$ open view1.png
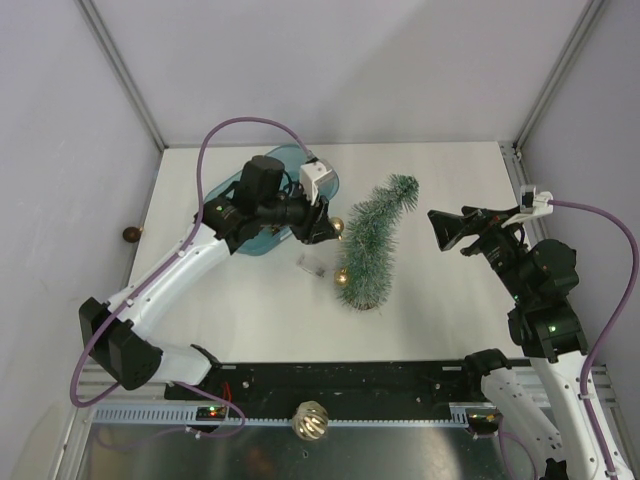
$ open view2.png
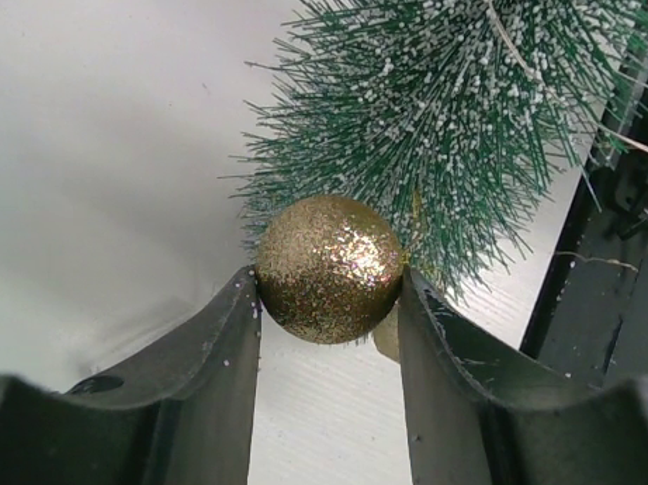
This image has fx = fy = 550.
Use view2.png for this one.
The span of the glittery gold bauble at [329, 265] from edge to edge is 0.04 meters.
